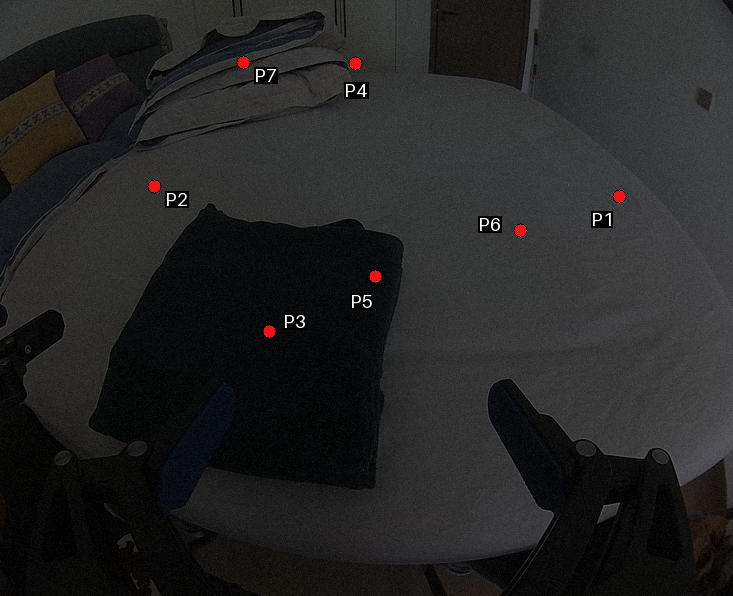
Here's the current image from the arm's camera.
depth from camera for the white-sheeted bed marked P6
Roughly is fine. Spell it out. Thirty-six centimetres
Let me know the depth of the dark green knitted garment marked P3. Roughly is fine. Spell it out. Twenty-five centimetres
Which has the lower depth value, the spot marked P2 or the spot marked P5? The spot marked P5
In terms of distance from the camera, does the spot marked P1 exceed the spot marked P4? No
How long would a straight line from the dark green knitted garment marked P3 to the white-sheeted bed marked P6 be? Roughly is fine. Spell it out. Thirty-two centimetres
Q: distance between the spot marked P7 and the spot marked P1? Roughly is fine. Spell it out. One hundred five centimetres
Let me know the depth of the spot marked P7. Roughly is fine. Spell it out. Seventy centimetres
